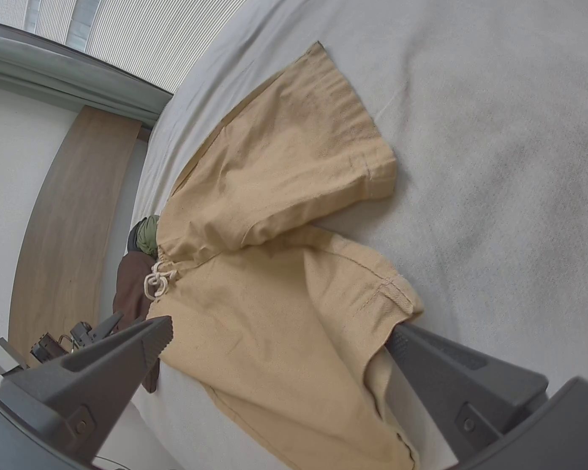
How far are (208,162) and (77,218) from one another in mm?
930

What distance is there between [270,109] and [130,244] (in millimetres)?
559

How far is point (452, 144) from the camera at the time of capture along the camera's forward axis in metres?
0.117

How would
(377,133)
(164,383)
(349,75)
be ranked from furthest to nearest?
(164,383) → (349,75) → (377,133)

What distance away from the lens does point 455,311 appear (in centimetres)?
10.7

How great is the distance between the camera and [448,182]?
0.387 feet

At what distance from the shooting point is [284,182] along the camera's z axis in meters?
0.167

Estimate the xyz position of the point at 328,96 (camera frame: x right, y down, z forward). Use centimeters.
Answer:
(3.6, -13.2, 18.6)

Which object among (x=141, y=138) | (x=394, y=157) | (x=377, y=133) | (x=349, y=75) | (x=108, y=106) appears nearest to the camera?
(x=394, y=157)

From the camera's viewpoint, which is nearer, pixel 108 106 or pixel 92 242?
pixel 92 242

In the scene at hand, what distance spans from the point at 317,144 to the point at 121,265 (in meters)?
0.651

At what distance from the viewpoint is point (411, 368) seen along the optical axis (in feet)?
0.238

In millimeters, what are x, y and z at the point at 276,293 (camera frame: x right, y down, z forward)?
(-16, 55, 201)

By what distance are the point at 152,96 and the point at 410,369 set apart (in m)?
1.462

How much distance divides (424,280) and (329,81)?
0.198m

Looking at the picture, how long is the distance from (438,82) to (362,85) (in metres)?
0.069

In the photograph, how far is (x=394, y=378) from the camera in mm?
122

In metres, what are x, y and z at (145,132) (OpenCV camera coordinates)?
(-0.927, -0.626, 1.086)

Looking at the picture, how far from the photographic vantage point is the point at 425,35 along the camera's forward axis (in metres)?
0.127

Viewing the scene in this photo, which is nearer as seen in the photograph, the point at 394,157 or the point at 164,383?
the point at 394,157

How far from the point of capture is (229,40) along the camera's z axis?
510mm

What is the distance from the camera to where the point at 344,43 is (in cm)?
19.0

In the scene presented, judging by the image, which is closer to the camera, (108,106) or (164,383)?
(164,383)
